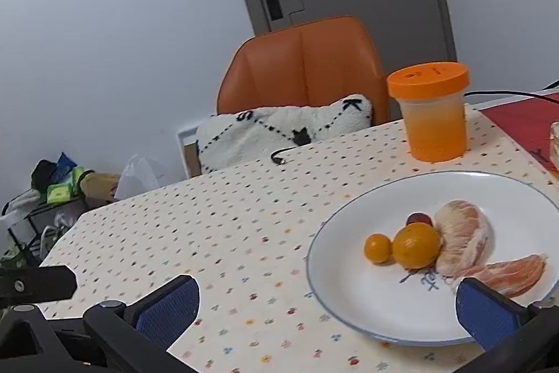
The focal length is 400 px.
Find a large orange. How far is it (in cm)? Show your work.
Position in the image: (414, 244)
Endpoints: (392, 246), (440, 246)
Span in the image = 440 - 392 = 48 px
Actual span ≈ 3.8 cm
Distance from the camera = focal length · actual span / span in the image = 400 · 3.8 / 48 = 31.7 cm
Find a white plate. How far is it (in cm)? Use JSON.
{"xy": [393, 304], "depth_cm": 29.3}
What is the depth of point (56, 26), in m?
1.505
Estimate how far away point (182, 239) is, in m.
0.473
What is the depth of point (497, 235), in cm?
31.8
